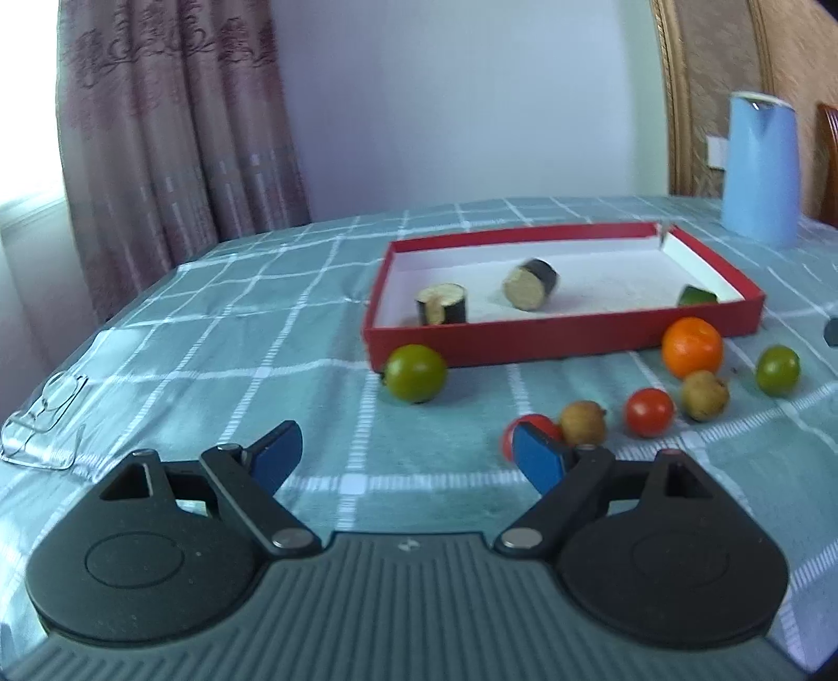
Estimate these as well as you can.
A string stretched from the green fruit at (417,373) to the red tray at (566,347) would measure 3.9 inches.
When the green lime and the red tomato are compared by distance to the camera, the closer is the red tomato.
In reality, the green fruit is 1.4 inches wide.
